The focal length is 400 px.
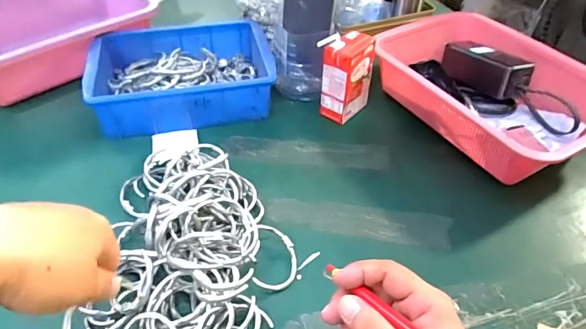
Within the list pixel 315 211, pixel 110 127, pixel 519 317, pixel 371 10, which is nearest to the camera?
pixel 519 317

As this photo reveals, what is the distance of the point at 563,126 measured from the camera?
52.5 cm

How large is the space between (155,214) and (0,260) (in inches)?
7.42

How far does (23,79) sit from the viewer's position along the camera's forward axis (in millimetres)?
556

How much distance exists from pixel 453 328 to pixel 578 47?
67.3 cm

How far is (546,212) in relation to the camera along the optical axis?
0.457 m

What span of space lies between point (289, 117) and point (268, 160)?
0.309 feet

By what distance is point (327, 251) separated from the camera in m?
0.422

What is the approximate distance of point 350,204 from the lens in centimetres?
46.8

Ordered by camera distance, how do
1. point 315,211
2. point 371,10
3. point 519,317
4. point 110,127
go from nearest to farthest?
1. point 519,317
2. point 315,211
3. point 110,127
4. point 371,10

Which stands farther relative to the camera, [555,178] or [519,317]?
[555,178]

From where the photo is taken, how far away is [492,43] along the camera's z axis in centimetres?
61.6

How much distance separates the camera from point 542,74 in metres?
0.570

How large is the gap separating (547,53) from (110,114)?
0.599 m

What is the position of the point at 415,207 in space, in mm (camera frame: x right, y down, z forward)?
(144, 51, 467)

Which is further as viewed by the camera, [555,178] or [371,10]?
[371,10]

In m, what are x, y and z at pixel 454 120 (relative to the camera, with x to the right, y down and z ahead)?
(0.201, -0.055, 0.498)

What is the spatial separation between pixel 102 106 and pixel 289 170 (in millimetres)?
246

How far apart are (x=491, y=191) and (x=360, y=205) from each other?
0.160 m

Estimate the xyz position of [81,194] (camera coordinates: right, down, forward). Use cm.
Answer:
(-25.6, 3.6, 48.6)

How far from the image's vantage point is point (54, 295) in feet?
0.688

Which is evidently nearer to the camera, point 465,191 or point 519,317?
point 519,317

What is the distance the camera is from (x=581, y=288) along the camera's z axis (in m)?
0.396
